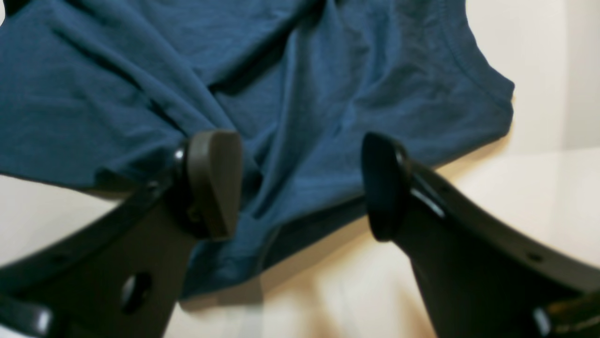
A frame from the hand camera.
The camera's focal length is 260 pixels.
Prompt: What's nearer the camera in this picture, the spot at pixel [432, 17] or the spot at pixel [101, 140]?
Response: spot at pixel [101, 140]

Prompt: Tell me the distance from the viewpoint to the spot at pixel [348, 203]. Use inches. Leave out the unit.
Response: 7.8

Prompt: Distance of the spot at pixel [482, 21] from the lens (inches)? Leave out the unit.
Response: 10.2

Prompt: Determine whether the spot at pixel [31, 12] is positioned at a distance of less than 4 in from the camera.
Response: No

Prompt: how far apart the spot at pixel [574, 92] and the spot at pixel [31, 12]
Use inches. Leave out the unit.
Response: 20.6

Prompt: The spot at pixel [574, 92] is less than 6.6 in from camera, true?
Response: No

Prompt: How far into the scene is the spot at pixel [270, 70], counting from the camera (inches)? Leave out the unit.
Response: 9.5

